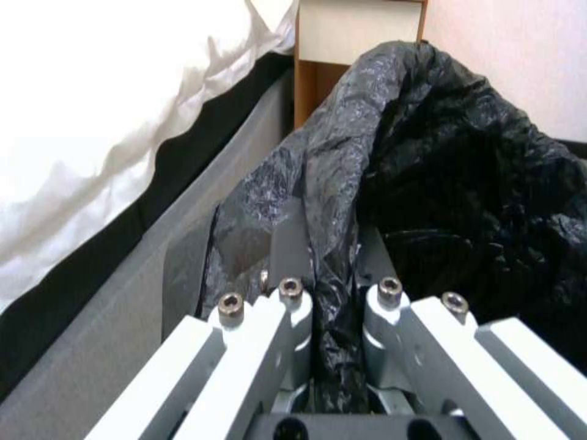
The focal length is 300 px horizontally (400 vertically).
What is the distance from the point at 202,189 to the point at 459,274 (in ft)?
1.952

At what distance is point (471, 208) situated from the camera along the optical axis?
179mm

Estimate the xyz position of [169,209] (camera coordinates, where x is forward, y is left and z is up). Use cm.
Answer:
(60.7, 25.0, 1.2)

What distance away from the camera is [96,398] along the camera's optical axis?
1.551 feet

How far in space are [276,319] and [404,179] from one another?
0.116 metres

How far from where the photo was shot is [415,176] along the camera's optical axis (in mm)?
169

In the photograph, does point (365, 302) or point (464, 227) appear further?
point (464, 227)

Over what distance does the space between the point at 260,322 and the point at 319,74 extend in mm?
1272

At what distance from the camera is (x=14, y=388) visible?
14.70 inches

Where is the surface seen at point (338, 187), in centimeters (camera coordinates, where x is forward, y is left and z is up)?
(10.4, -1.6, 0.8)

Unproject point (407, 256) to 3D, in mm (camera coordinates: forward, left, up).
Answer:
(189, -73, -19)

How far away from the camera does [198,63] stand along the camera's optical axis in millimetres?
503

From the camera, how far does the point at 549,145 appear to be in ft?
0.537

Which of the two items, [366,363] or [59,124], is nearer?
[366,363]

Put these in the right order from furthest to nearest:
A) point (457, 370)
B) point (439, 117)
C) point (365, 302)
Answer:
point (439, 117) > point (365, 302) > point (457, 370)

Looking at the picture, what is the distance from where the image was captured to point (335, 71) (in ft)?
3.971

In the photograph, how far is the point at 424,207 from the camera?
180 mm

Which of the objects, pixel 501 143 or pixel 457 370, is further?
pixel 501 143

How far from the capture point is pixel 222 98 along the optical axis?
734 millimetres

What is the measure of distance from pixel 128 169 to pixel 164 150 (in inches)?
6.88

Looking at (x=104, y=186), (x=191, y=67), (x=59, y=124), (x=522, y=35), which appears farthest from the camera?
(x=522, y=35)

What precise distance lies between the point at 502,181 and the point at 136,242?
0.545m

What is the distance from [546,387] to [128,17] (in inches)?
17.82
